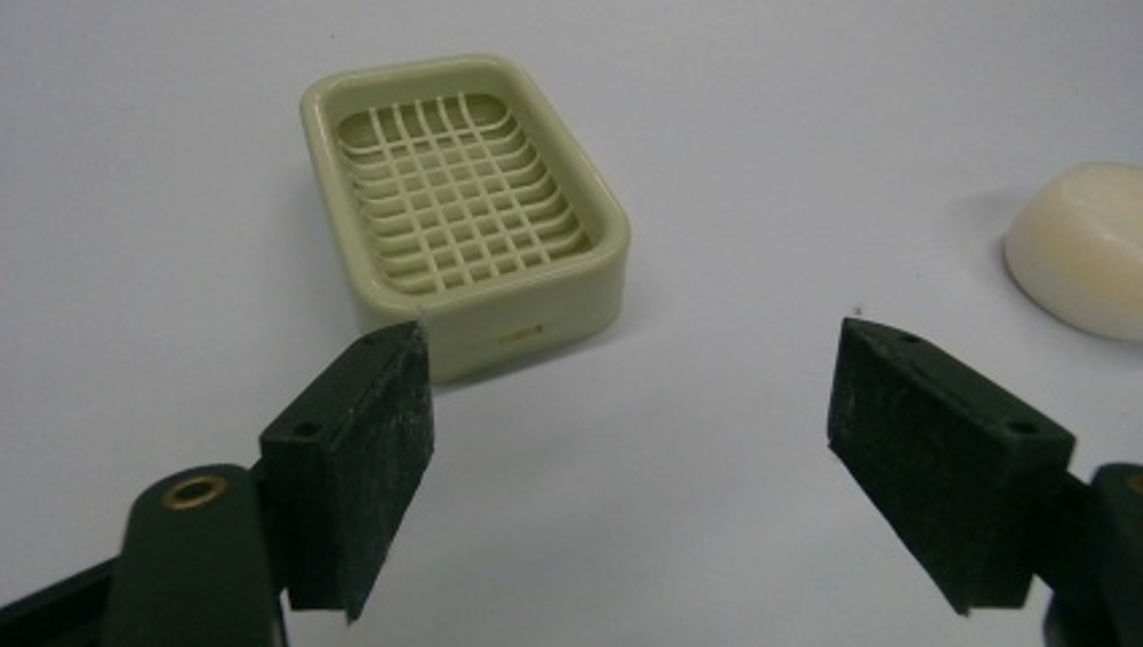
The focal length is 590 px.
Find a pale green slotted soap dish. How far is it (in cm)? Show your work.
Position in the image: (481, 230)
Edges: (337, 244), (592, 165)
Span in the image = √((592 - 337)² + (244 - 165)²) = 267 px
Real span ≈ 8.5 cm
Distance from the camera = focal length × real span / span in the image = 590 × 8.5 / 267 = 18.8 cm
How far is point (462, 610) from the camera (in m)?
0.141
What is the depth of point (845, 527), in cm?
16.0
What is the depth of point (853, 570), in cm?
15.4
